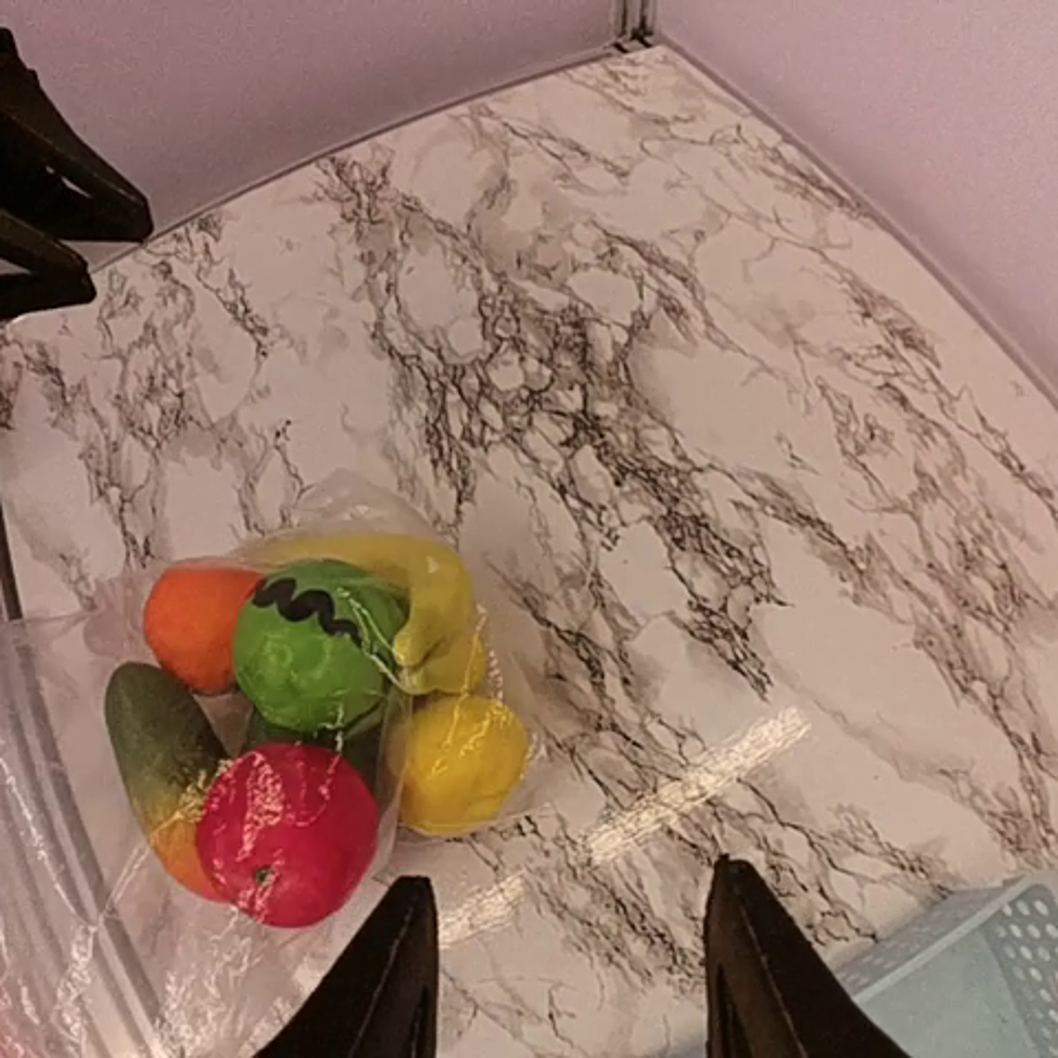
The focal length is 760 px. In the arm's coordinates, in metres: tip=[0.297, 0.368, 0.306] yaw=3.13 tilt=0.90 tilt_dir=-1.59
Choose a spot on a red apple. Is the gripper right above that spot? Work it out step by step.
Red apple: pixel (287, 836)
Going straight down, the gripper lands at: (559, 876)
Offset right in the image ≈ -0.104 m
Offset up in the image ≈ 0.013 m
Image right, in the arm's axes = (cos(yaw), sin(yaw)) = (cos(3.13), sin(3.13)) = (-1.000, 0.012)
Image up, in the arm's axes = (-sin(yaw), cos(yaw)) = (-0.012, -1.000)
Move = offset right · image right + offset up · image up = -0.104 · (-1.000, 0.012) + 0.013 · (-0.012, -1.000) = (0.104, -0.014) m
New position = tip + move = (0.297, 0.368) + (0.104, -0.014) = (0.401, 0.354) m
Distance to move = √(0.104² + (-0.014)²) = 0.105 m
Lined up (within 0.02 m)? 0.105 ≥ 0.02, so no
